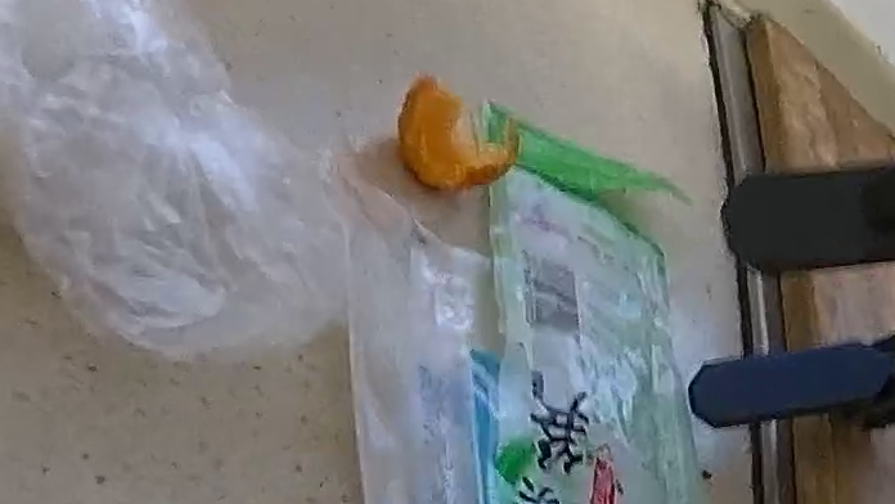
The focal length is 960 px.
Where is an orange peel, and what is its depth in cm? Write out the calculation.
Pixel: (436, 139)
Opposite edges: (400, 113), (500, 175)
Size in the image = √((500 − 400)² + (175 − 113)²) = 118 px
Real size ≈ 3.0 cm
Depth = focal length × real size ÷ size in the image = 960 × 3.0 ÷ 118 = 24.4 cm
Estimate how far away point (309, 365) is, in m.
0.186
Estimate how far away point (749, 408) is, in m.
0.254
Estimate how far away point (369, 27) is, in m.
0.271
